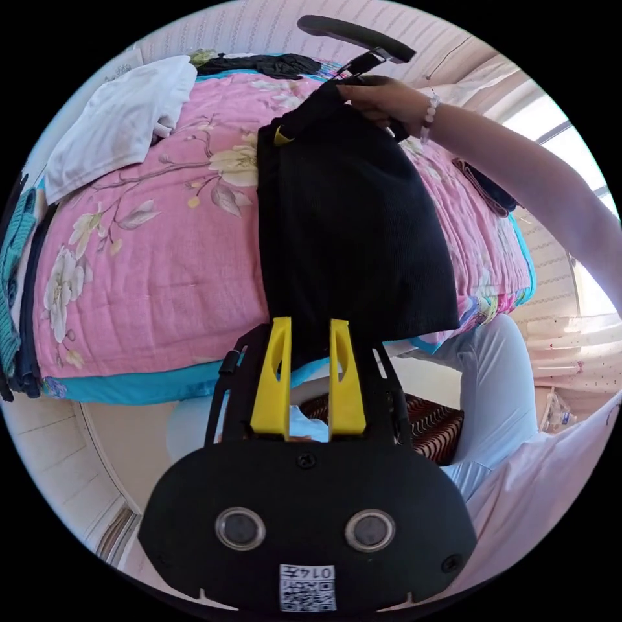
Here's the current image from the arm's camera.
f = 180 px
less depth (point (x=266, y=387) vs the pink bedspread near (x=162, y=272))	point (x=266, y=387)
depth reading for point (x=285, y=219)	162 millimetres
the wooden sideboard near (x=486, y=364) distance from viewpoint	no wooden sideboard visible
